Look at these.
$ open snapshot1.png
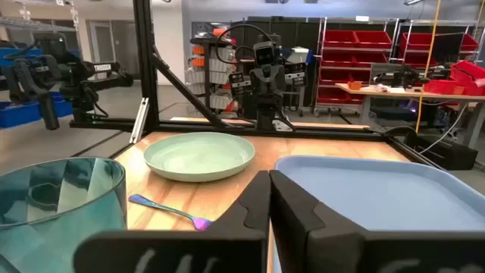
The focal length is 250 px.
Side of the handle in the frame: left.
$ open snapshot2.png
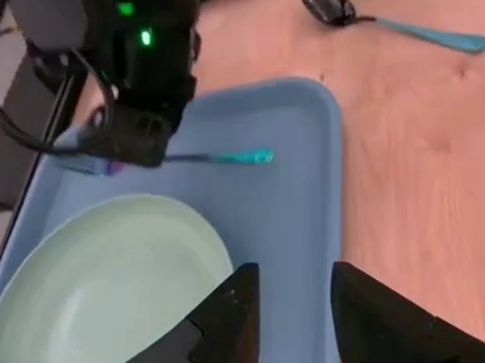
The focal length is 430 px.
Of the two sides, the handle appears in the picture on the right.
